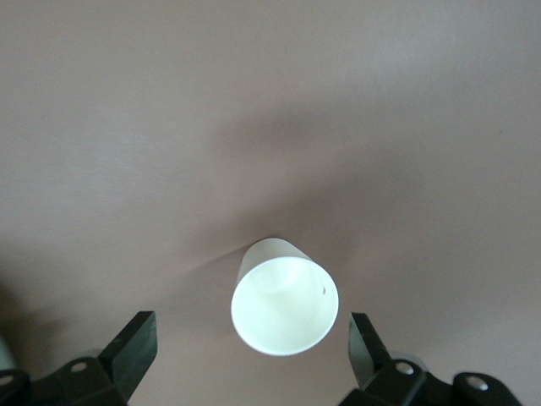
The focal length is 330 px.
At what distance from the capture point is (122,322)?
299 mm

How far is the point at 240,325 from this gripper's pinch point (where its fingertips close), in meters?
0.068

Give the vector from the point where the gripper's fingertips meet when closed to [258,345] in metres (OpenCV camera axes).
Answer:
(0.000, 0.035, 0.064)

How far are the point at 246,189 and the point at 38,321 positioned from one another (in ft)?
0.716

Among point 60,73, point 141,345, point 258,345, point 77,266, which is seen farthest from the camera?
point 77,266

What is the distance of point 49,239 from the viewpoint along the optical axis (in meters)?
0.277

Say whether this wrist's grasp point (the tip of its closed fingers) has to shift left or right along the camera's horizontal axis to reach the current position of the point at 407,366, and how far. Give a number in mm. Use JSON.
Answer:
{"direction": "right", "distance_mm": 54}

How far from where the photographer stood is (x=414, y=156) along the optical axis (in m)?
0.311

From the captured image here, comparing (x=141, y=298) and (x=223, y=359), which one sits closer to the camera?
(x=141, y=298)

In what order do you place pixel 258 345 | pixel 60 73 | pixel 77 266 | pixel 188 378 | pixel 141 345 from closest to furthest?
1. pixel 141 345
2. pixel 258 345
3. pixel 60 73
4. pixel 77 266
5. pixel 188 378

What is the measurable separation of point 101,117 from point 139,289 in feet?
0.500

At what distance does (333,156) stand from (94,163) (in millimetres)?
206

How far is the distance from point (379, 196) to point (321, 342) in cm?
15.8

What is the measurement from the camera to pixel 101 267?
287 millimetres

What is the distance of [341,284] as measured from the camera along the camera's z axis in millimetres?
323

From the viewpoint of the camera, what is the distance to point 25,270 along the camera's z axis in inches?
10.96

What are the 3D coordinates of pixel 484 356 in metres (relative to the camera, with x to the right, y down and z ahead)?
(0.237, 0.168, 0.364)

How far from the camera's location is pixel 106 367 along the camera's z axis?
114 mm

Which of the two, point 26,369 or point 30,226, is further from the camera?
point 26,369

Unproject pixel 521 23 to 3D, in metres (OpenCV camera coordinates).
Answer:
(0.231, -0.170, 0.303)

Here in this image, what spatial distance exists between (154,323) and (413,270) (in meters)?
0.268

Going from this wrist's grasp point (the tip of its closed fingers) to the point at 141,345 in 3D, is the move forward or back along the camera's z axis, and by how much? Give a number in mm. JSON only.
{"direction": "back", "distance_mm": 28}

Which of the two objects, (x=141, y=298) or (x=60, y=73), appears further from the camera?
(x=141, y=298)

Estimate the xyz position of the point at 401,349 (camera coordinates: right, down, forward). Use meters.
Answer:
(0.136, 0.152, 0.346)

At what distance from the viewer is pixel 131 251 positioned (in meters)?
0.288

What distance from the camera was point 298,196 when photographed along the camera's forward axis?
30.1 cm

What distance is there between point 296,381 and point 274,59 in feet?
1.019
